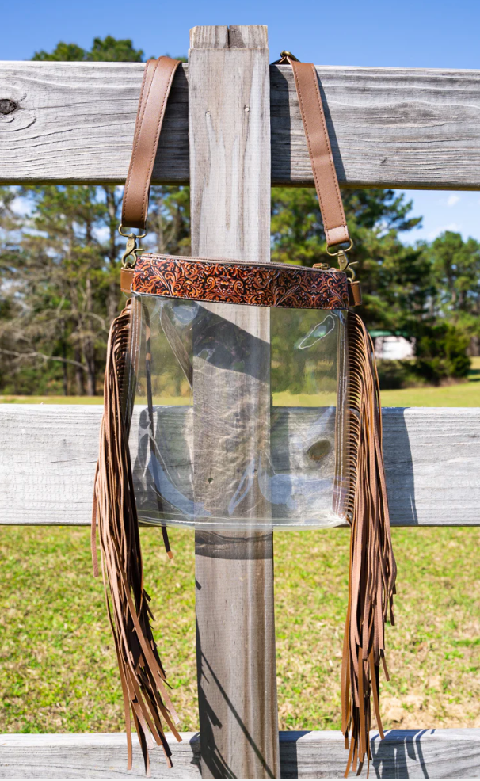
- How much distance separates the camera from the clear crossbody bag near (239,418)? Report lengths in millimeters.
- 879 mm.
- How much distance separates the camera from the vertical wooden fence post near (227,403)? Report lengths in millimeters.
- 878 mm.
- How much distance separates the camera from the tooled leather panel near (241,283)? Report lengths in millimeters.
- 845 mm.
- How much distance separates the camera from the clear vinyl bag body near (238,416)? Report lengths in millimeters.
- 878 mm.
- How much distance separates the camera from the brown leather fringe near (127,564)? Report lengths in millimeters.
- 863 mm.
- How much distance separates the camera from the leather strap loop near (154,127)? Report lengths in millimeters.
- 869 mm.
